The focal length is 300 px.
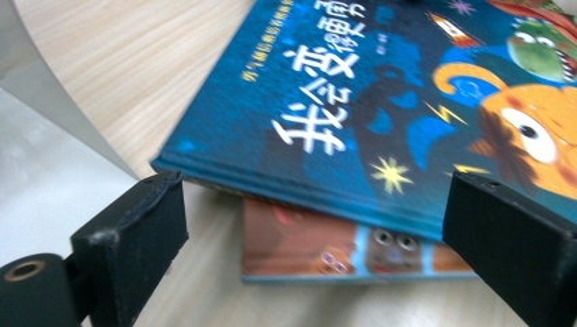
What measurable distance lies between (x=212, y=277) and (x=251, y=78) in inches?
4.03

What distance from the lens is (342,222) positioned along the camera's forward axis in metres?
0.12

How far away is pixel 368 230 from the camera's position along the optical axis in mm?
122

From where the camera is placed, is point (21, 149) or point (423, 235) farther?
point (21, 149)

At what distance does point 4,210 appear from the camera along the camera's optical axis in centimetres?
14.6

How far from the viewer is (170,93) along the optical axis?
0.20 meters

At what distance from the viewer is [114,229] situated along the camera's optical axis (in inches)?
2.26

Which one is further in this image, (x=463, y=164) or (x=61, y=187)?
(x=61, y=187)

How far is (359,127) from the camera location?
14.4 cm

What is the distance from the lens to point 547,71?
0.593 feet

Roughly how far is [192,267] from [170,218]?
0.07 metres

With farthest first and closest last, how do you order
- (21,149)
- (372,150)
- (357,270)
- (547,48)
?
1. (547,48)
2. (21,149)
3. (372,150)
4. (357,270)

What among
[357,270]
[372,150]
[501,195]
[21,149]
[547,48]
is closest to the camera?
[501,195]

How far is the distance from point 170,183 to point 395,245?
3.52 inches

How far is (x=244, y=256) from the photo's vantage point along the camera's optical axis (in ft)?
0.37

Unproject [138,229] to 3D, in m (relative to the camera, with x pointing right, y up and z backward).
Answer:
(-0.033, -0.014, -0.064)

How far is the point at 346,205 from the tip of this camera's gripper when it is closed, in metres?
0.02

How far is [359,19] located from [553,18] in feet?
0.49

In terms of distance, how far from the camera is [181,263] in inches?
5.54

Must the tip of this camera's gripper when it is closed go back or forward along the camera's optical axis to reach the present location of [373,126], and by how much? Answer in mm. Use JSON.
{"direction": "forward", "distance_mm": 32}

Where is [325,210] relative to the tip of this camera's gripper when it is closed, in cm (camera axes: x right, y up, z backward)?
(0.6, -1.2, -0.8)

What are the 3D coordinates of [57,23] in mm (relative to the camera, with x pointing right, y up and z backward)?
(-182, 110, -231)

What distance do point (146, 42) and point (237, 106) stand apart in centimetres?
13.9

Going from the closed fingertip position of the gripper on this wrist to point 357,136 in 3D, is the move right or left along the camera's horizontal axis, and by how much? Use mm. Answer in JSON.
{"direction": "right", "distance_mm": 23}

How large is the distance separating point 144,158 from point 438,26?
0.688ft

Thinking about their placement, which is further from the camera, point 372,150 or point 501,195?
point 372,150

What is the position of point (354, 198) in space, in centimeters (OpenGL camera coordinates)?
(2.7, -1.4, -12.3)
